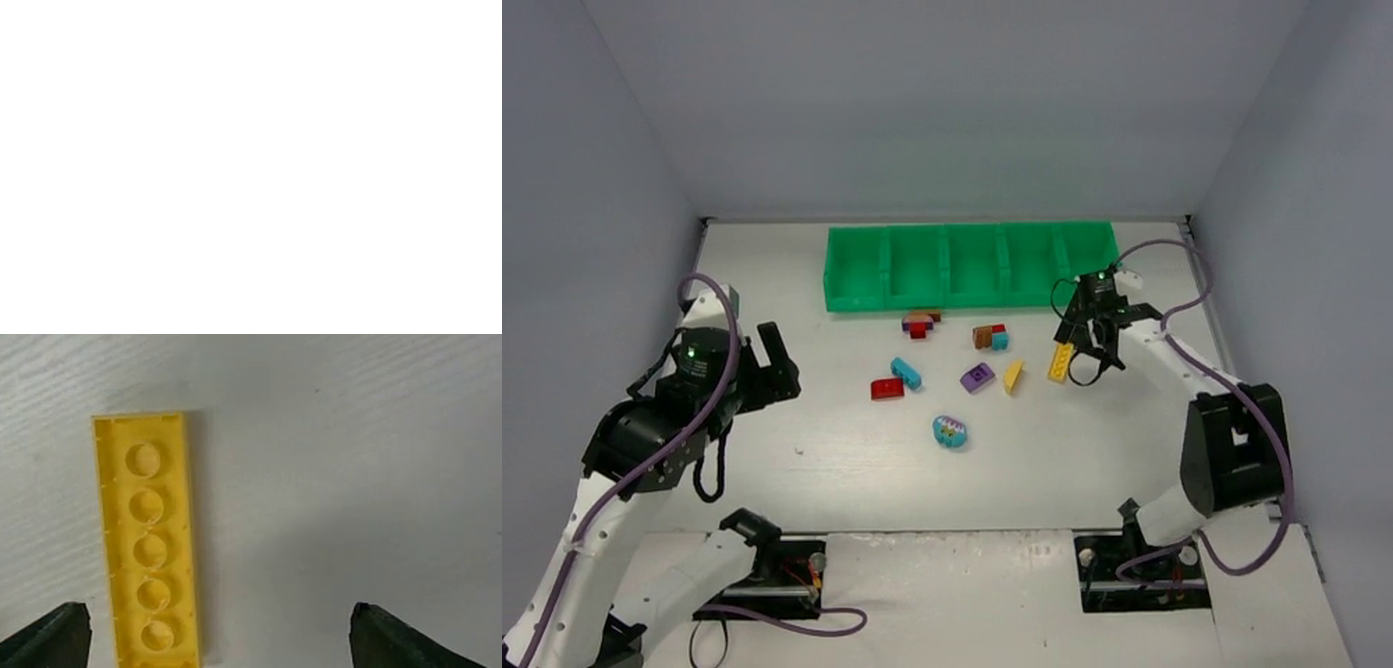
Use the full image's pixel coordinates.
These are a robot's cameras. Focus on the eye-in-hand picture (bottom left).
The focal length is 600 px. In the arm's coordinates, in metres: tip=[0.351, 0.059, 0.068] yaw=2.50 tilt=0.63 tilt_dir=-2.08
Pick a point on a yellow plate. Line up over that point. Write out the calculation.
Yellow plate: pixel (148, 541)
Going straight down, the gripper lands at: (239, 549)
Gap right in the image ~ -0.032 m
Gap up in the image ~ 0.004 m
Image right, in the arm's axes = (cos(yaw), sin(yaw)) = (cos(2.50), sin(2.50)) = (-0.801, 0.598)
Image up, in the arm's axes = (-sin(yaw), cos(yaw)) = (-0.598, -0.801)
Move = gap right * image right + gap up * image up = -0.032 * (-0.801, 0.598) + 0.004 * (-0.598, -0.801) = (0.023, -0.022) m
Target = tip + move = (0.351, 0.059) + (0.023, -0.022) = (0.374, 0.037) m
Distance to move = sqrt(0.023**2 + (-0.022)**2) = 0.032 m
Already lined up (within 0.02 m)? 0.032 >= 0.02, so no
